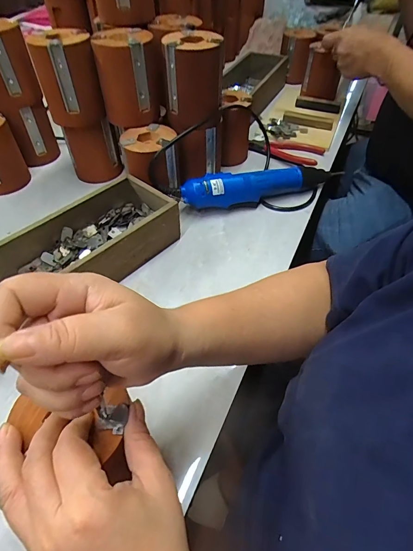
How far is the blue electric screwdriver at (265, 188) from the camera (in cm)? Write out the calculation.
Opposite edges: (179, 188), (336, 175)
True span across the view: about 24.1 cm
Span in pixels = sqrt((336 - 179)^2 + (188 - 175)^2) = 158 px
Focal length: about 340 px
Depth = focal length * true span / span in pixels = 340 * 24.1 / 158 = 51.9 cm
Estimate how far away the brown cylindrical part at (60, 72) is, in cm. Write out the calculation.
Opposite edges: (55, 29), (76, 127)
True span across the view: about 14.0 cm
Span in pixels = sqrt((76 - 55)^2 + (127 - 29)^2) = 100 px
Depth = focal length * true span / span in pixels = 340 * 14.0 / 100 = 47.6 cm
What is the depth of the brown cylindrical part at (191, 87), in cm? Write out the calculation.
Opposite edges: (174, 32), (181, 132)
True span across the view: about 13.8 cm
Span in pixels = sqrt((181 - 174)^2 + (132 - 32)^2) = 100 px
Depth = focal length * true span / span in pixels = 340 * 13.8 / 100 = 46.9 cm
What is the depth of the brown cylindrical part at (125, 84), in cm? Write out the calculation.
Opposite edges: (118, 28), (138, 127)
True span across the view: about 14.0 cm
Span in pixels = sqrt((138 - 118)^2 + (127 - 28)^2) = 101 px
Depth = focal length * true span / span in pixels = 340 * 14.0 / 101 = 47.1 cm
